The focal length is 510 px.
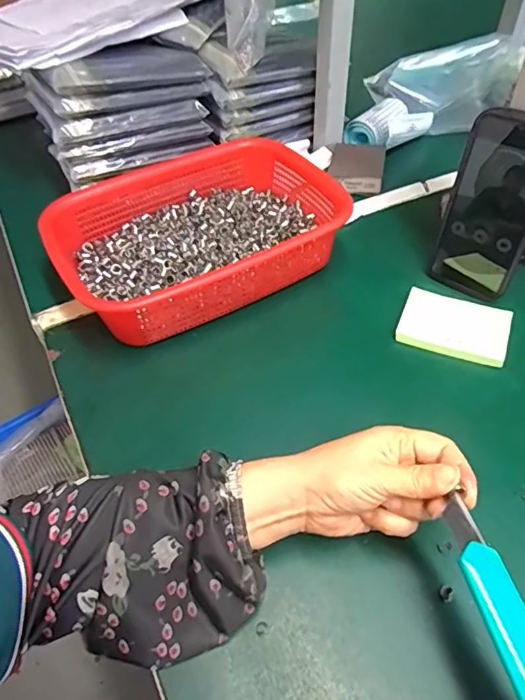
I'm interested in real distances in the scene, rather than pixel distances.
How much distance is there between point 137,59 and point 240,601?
0.59 meters

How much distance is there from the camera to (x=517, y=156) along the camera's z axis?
1.414ft

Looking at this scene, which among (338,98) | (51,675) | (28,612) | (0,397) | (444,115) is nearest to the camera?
(28,612)

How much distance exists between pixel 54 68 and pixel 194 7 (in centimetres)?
22.4

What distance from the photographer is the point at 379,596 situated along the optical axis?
330 mm

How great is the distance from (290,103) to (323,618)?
61.9cm

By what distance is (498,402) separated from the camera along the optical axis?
42.3 centimetres

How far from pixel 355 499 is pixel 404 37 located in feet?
4.91

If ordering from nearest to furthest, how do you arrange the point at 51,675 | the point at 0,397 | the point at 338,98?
the point at 338,98
the point at 51,675
the point at 0,397

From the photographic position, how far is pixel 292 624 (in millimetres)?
321

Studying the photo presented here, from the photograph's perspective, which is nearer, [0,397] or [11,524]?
[11,524]

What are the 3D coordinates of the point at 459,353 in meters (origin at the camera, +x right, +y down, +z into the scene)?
(0.178, 0.003, 0.460)

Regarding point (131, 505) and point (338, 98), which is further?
point (338, 98)

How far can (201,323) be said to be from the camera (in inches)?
19.47

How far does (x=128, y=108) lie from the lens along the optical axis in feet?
1.97

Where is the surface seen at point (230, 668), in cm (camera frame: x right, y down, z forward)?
(-1.9, 19.3, 30.7)

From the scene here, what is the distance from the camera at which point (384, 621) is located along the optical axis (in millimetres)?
320

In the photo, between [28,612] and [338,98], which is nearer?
[28,612]

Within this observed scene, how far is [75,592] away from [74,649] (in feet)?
2.90

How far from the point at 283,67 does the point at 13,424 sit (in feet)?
2.96

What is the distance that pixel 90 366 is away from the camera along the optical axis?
472 mm

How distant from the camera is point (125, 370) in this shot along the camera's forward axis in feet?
1.52

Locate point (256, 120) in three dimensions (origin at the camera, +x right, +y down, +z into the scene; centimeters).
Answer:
(-0.7, -30.3, 67.2)
